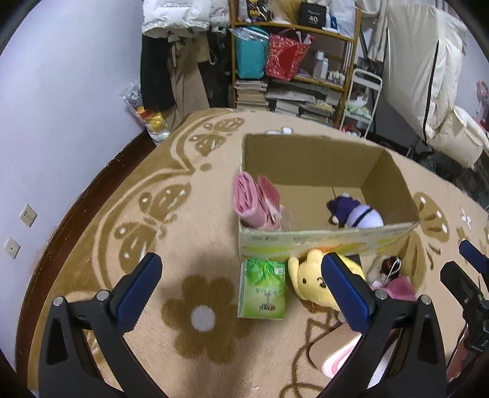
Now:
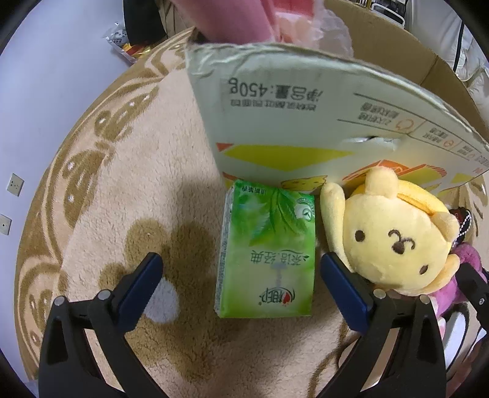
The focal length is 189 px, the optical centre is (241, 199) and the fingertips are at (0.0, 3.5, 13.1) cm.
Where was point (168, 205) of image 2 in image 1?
[208, 268]
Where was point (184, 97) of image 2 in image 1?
[211, 199]
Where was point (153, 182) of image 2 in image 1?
[197, 254]
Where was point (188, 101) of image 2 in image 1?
[214, 203]
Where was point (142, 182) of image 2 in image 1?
[190, 254]
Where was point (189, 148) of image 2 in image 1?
[218, 236]
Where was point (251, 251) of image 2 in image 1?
[255, 288]
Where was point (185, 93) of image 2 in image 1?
[212, 196]
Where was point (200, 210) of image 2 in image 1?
[226, 270]
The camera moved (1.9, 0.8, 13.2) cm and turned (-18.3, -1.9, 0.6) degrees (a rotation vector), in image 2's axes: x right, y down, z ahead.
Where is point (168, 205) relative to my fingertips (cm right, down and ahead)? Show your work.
Match in image 1: (208, 268)
Lens distortion: small
With the camera's turn undone = (208, 268) rotated by (18.3, 1.9, -0.6) degrees = (217, 205)
Shift in x = 217 - 168 = 49 px
Pixels from centre = 217 - 241 = -24 px
Depth = (focal length * move right - pixels from centre * move ahead) / shift = (189 * 1.9 - (-24) * 13.2) / 49 = (359.1 - (-316.8)) / 49 = 675.9 / 49 = 13.8 cm
Right of the camera ≈ -5.7 cm
Down from the camera ≈ 0.4 cm
From the fingertips = (right, down, depth) - fingertips = (-5.7, 0.4, 13.8) - (0.0, 3.5, 13.1) = (-5.7, -3.1, 0.7) cm
Between the fingers? no
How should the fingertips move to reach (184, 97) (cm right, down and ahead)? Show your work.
Match in image 1: (211, 199)
Lens distortion: too large to triangulate
Depth by eye ≈ 18.2 cm
Right of the camera ≈ -6.4 cm
Down from the camera ≈ -11.4 cm
From the fingertips = (right, down, depth) - fingertips = (-6.4, -11.4, 18.2) - (0.0, 3.5, 13.1) = (-6.4, -14.9, 5.1) cm
Between the fingers? no
